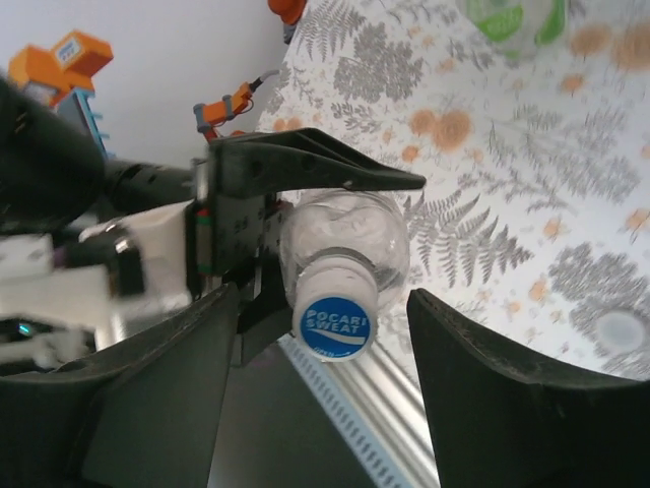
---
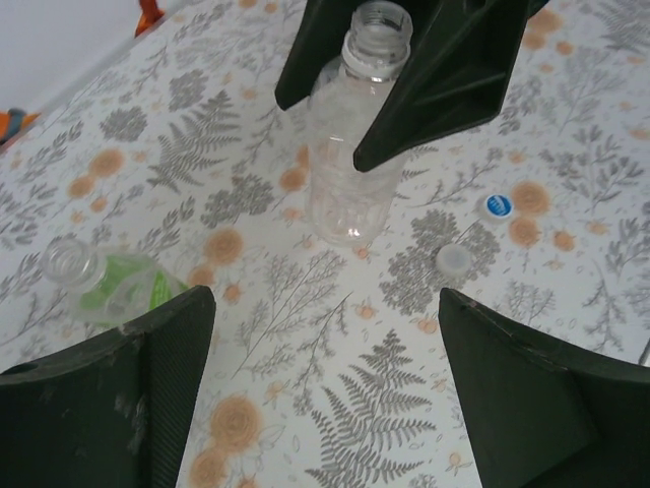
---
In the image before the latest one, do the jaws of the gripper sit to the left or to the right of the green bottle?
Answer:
left
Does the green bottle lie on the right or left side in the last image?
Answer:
left
